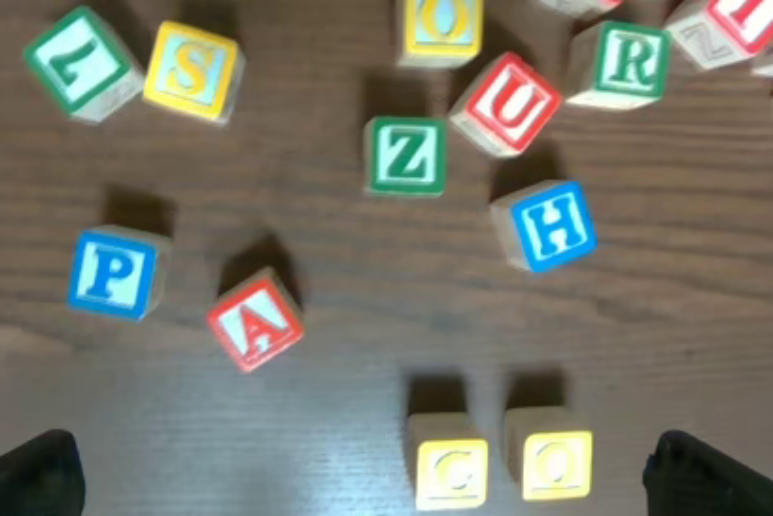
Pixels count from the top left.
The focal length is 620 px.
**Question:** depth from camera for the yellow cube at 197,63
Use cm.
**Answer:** 23.2 cm from the camera.

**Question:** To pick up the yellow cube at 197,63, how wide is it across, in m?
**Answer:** 0.033 m, roughly.

